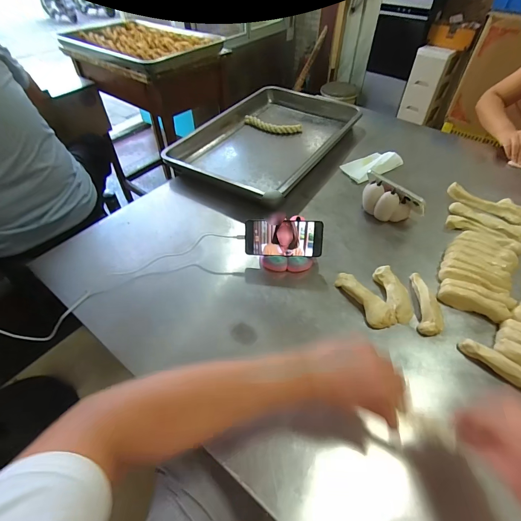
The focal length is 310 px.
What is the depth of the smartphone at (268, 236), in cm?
65.9
